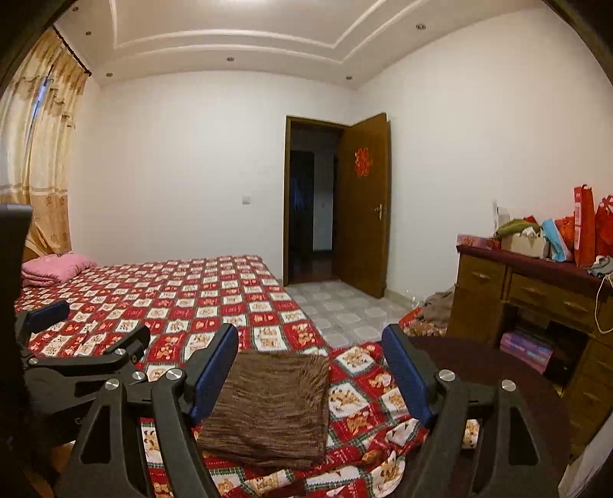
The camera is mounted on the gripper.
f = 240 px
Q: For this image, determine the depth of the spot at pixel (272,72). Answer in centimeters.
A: 221 cm
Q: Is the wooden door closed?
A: No, it is open.
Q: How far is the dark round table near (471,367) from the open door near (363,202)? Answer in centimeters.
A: 241 cm
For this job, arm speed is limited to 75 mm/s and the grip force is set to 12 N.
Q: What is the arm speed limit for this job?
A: 75 mm/s
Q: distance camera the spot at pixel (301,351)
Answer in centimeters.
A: 56 cm
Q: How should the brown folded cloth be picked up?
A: Pinch a fold and lift gently.
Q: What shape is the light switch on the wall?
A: Roughly square.
